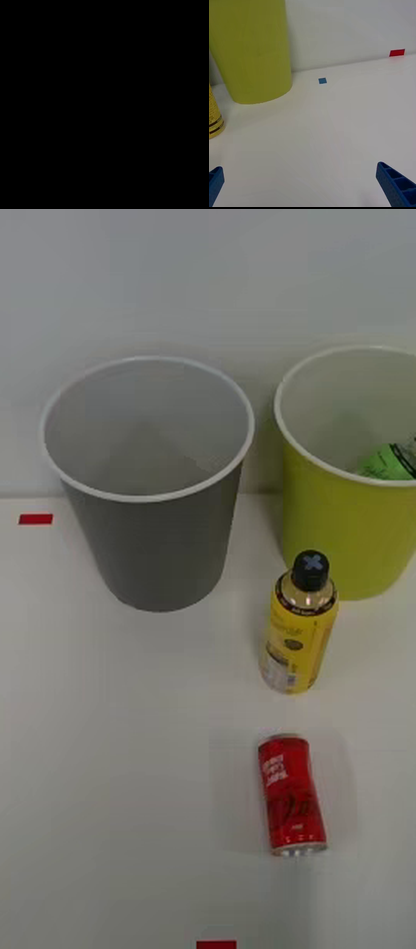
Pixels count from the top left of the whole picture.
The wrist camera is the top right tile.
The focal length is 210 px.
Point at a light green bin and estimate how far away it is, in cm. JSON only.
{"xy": [248, 42], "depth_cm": 40.0}
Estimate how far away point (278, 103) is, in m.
0.458
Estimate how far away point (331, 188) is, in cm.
24.2
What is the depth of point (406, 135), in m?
0.304
